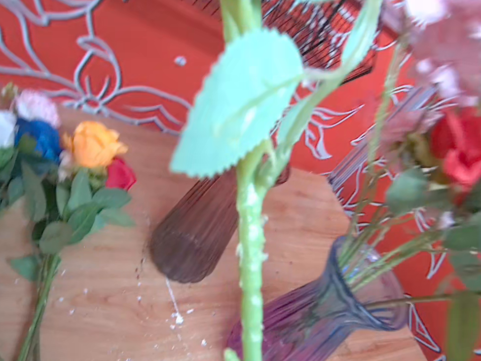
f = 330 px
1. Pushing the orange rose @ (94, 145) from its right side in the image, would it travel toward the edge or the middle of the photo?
the edge
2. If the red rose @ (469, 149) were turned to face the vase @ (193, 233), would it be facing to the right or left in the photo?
left
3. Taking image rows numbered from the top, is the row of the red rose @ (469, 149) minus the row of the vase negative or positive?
negative
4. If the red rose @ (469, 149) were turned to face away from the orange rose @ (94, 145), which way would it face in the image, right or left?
right
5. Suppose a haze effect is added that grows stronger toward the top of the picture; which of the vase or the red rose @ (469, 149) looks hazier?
the red rose
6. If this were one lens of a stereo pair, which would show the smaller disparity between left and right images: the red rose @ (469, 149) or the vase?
the vase
